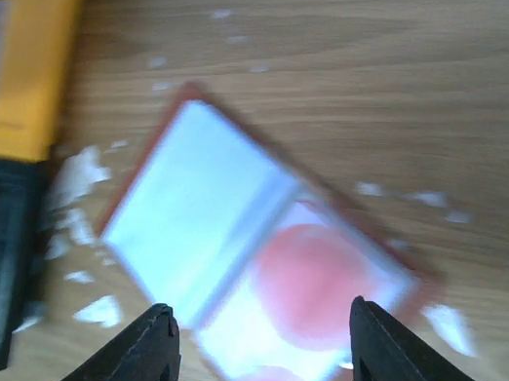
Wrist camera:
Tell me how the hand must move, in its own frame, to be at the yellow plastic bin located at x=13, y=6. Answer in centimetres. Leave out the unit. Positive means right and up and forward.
(-13.3, 7.2, 15.2)

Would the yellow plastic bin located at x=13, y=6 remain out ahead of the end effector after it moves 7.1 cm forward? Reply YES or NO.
YES

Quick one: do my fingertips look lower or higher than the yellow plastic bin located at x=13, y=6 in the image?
lower

